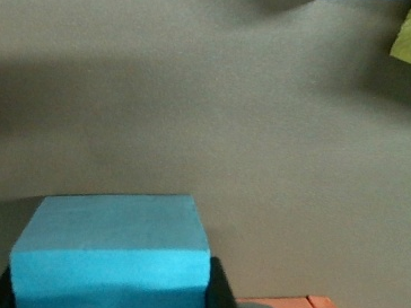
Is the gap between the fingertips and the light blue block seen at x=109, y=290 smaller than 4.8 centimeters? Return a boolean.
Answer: True
